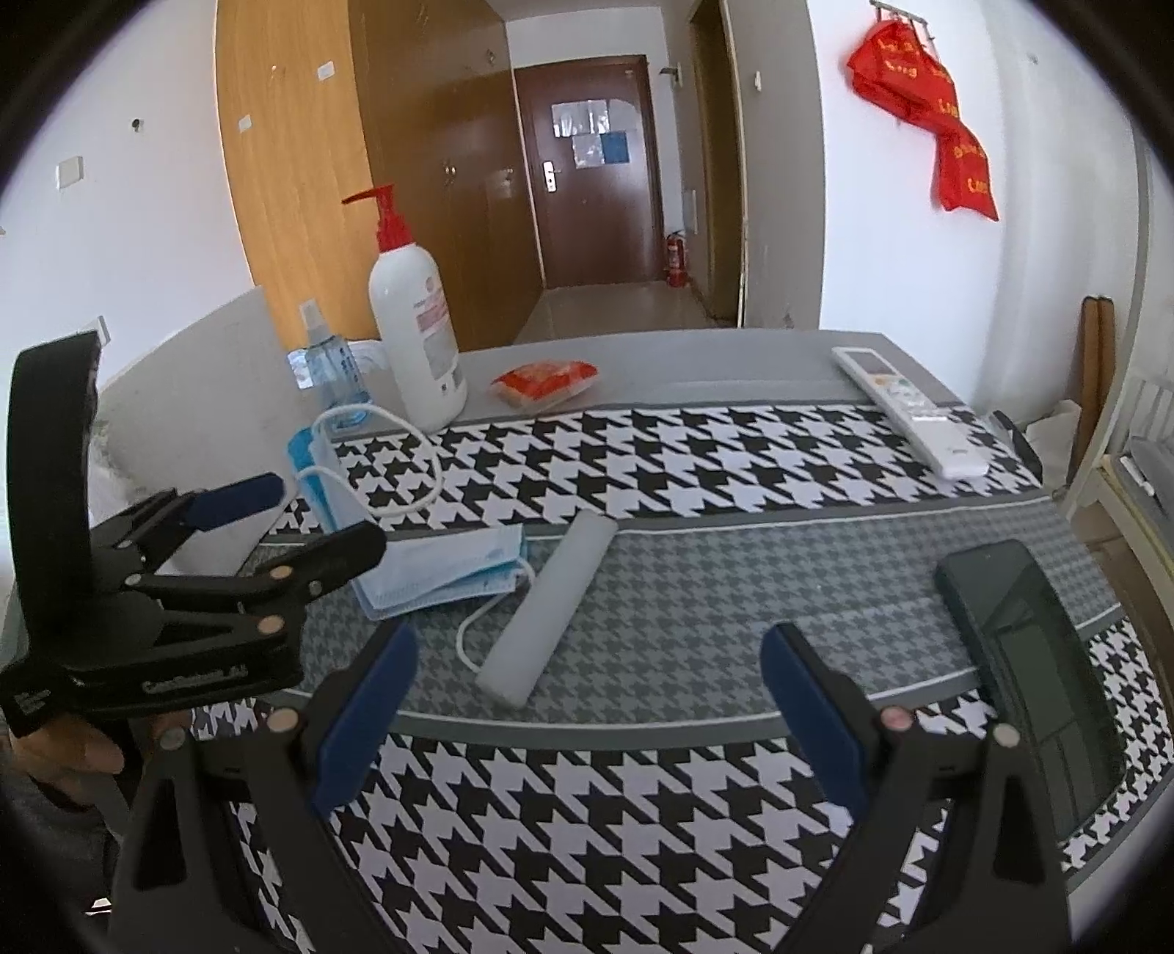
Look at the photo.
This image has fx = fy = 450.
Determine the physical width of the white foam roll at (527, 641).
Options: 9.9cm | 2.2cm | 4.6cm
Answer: 2.2cm
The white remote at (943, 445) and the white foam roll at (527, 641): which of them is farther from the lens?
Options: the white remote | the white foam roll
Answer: the white remote
